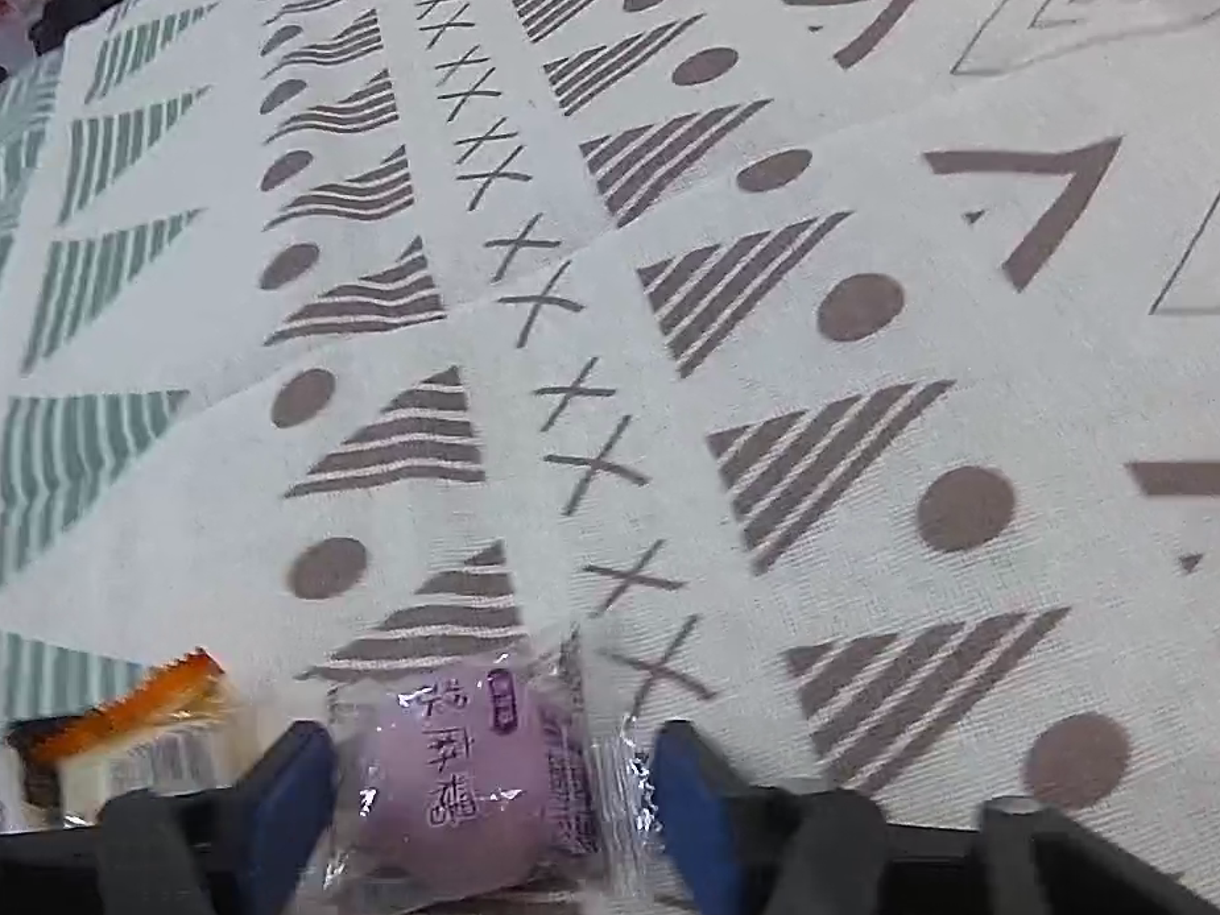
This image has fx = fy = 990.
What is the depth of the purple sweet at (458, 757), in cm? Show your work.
True size ≈ 3.6 cm
Endpoints: (453, 898), (462, 668)
Size in the image = √((462 − 453)² + (898 − 668)²) = 230 px
Depth = focal length × true size ÷ size in the image = 990 × 3.6 ÷ 230 = 15.5 cm
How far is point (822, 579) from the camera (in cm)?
15.1
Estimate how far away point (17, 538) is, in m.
0.243
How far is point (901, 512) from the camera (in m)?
0.150
